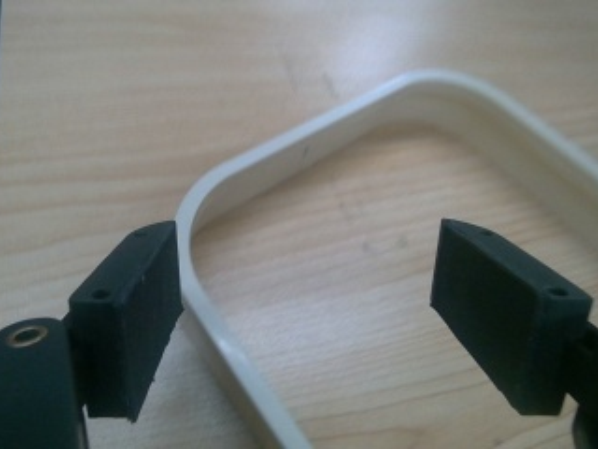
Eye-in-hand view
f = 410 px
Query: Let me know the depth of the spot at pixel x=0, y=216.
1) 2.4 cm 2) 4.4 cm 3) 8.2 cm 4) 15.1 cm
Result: 4)
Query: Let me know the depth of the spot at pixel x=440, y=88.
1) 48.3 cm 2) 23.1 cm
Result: 2)
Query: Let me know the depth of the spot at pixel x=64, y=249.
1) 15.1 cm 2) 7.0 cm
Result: 1)
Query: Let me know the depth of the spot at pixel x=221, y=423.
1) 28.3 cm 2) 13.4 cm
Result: 2)
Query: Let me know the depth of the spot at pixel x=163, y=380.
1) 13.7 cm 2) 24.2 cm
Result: 1)
